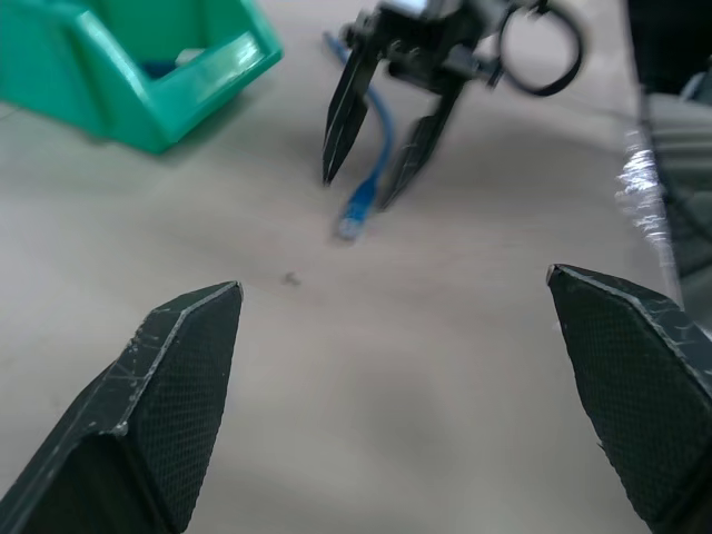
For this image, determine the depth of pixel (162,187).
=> 0.227 m
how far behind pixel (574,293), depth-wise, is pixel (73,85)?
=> 0.145 m
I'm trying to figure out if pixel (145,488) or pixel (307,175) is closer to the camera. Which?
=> pixel (145,488)
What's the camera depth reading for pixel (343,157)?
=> 0.241 m
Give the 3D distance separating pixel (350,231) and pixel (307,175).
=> 0.049 m
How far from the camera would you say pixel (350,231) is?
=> 0.212 m
